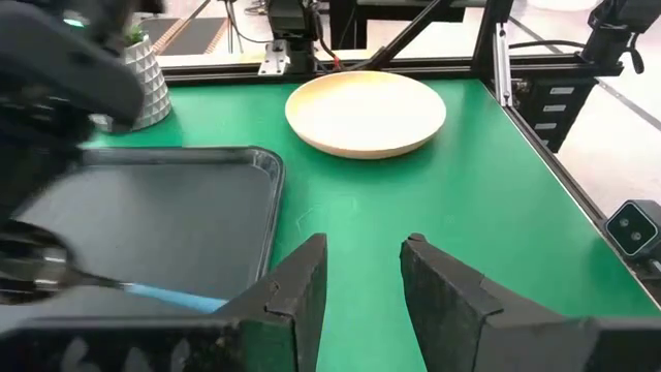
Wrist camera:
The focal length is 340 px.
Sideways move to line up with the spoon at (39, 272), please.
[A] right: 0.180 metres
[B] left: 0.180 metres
[B] left: 0.180 metres
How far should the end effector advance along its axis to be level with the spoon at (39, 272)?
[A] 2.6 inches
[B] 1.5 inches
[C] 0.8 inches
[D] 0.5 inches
[A] 2.6 inches
